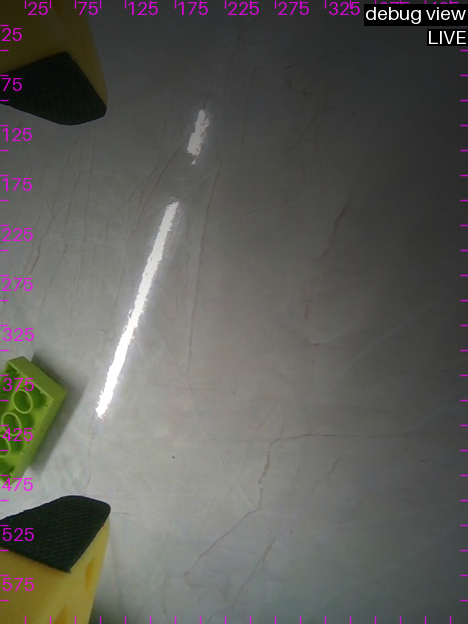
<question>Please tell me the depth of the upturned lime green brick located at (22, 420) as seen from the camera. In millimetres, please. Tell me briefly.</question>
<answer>I'd estimate 192 mm.</answer>
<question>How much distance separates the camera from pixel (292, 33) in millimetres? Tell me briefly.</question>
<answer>The camera is 142 mm from pixel (292, 33).</answer>
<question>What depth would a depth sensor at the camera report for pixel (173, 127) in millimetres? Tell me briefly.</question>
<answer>161 mm from the camera.</answer>
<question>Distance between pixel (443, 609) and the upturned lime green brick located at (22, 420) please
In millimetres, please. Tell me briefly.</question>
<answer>Estimated: 208 mm.</answer>
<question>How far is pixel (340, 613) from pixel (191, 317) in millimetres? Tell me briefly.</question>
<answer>That's roughly 150 mm.</answer>
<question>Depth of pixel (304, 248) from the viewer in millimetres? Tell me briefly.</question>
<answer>Its depth is about 153 mm.</answer>
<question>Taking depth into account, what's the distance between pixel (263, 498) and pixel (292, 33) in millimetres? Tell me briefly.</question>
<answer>About 193 mm.</answer>
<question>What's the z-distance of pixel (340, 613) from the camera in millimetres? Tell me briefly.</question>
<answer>I'd estimate 171 mm.</answer>
